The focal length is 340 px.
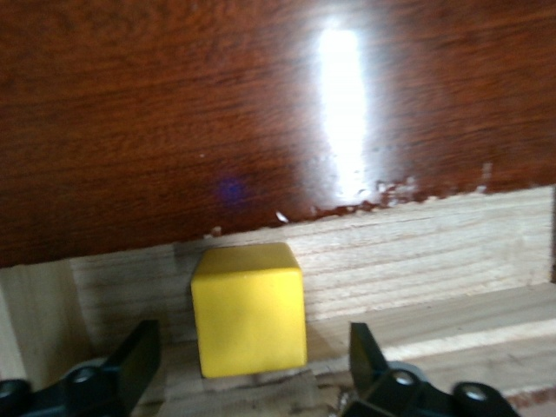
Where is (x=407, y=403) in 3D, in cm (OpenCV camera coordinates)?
(3.6, 5.5, 9.5)

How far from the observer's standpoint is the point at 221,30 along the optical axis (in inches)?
3.87

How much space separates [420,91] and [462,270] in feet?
0.494

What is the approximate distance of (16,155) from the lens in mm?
98

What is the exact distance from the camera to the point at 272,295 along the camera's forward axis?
0.149 m

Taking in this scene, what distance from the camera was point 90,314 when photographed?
0.192 m

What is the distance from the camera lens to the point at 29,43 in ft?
0.310

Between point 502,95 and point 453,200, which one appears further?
point 453,200

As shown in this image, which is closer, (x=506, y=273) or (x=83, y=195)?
(x=83, y=195)

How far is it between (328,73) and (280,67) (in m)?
0.015

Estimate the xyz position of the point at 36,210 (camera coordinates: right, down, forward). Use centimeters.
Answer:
(-7.3, 0.0, 10.0)

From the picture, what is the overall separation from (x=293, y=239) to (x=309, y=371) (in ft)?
0.233

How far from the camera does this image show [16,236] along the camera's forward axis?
0.100m

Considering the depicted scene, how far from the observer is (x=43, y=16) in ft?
0.308

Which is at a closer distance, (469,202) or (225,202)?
(225,202)

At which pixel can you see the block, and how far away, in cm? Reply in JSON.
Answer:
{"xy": [248, 308], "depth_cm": 14.9}

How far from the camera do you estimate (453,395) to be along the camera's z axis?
0.323 feet

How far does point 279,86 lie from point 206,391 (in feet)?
0.476
